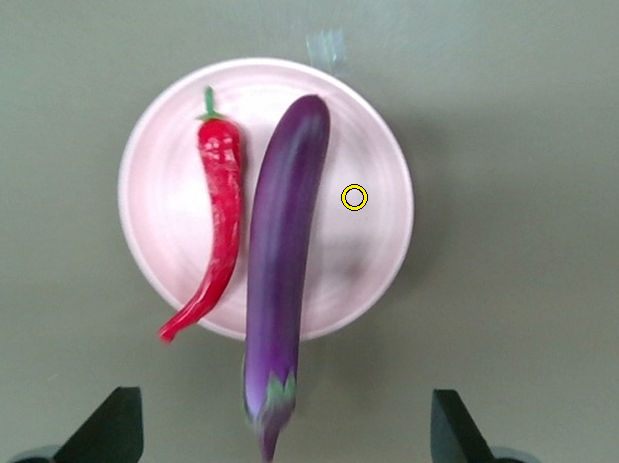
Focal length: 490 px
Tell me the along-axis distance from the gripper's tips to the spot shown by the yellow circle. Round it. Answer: roughly 0.18 meters
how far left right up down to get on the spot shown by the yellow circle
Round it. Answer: right by 0.03 meters and up by 0.06 meters
